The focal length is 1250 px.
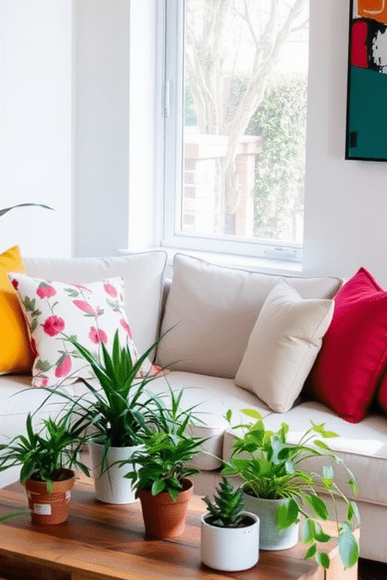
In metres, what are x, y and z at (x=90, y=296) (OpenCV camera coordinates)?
(-0.34, 0.02, 4.07)

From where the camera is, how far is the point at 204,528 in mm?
2765

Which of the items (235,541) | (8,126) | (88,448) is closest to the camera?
(235,541)

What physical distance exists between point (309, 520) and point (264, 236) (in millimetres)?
2476

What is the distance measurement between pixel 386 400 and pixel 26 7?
2.37 m

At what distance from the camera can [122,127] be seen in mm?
5208

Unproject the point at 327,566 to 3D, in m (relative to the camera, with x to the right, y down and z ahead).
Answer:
(0.28, 0.59, 2.67)

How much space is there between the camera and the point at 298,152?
4.97 meters

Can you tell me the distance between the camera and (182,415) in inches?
132

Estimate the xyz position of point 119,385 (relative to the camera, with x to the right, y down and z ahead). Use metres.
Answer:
(-0.18, 0.23, 3.03)

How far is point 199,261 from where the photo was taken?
4.41m

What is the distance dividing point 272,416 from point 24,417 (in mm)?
746

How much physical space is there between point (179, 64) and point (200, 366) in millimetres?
1596

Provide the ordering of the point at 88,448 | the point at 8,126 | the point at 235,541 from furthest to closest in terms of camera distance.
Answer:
the point at 8,126 > the point at 88,448 > the point at 235,541

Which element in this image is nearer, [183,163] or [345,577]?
[345,577]

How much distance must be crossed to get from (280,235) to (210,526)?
8.05ft

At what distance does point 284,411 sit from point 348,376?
236 mm

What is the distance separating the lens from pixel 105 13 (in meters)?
5.20

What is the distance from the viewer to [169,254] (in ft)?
17.2

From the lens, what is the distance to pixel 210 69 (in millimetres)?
5188

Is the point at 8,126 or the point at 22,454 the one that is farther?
the point at 8,126

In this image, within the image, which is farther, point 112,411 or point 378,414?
point 378,414

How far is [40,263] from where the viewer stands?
436cm
